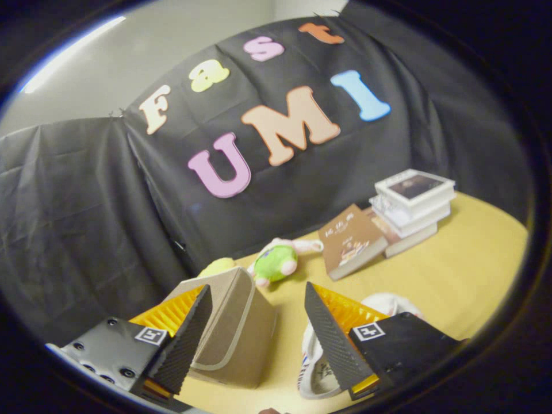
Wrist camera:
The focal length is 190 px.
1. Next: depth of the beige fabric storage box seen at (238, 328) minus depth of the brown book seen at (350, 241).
-24.0cm
